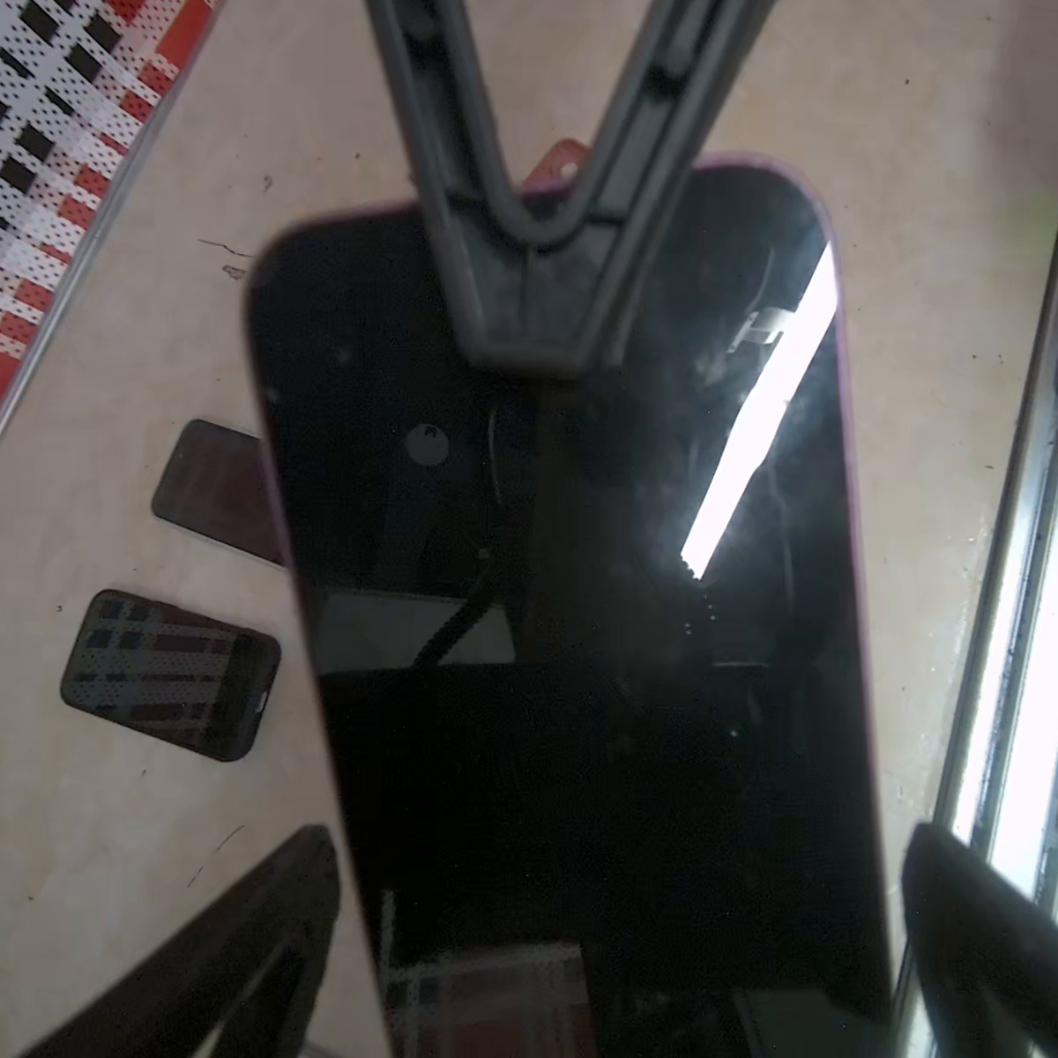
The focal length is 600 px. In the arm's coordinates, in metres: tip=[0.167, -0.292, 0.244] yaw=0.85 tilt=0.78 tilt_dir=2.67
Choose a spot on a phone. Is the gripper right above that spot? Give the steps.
Phone: pixel (175, 674)
Where the gripper would land: (718, 754)
Gap right in the picture ≈ -0.343 m
Gap up in the picture ≈ 0.042 m
Picture right, in the arm's axes = (cos(yaw), sin(yaw)) = (cos(0.85), sin(0.85)) = (0.660, 0.751)
Picture up, in the arm's axes = (-sin(yaw), cos(yaw)) = (-0.751, 0.660)
Move = gap right * picture right + gap up * picture up = -0.343 * (0.660, 0.751) + 0.042 * (-0.751, 0.660) = (-0.258, -0.230) m
Target = tip + move = (0.167, -0.292) + (-0.258, -0.230) = (-0.091, -0.522) m
Distance to move = sqrt((-0.258)^2 + (-0.230)^2) = 0.346 m
Lined up (within 0.02 m)? 0.346 >= 0.02, so no
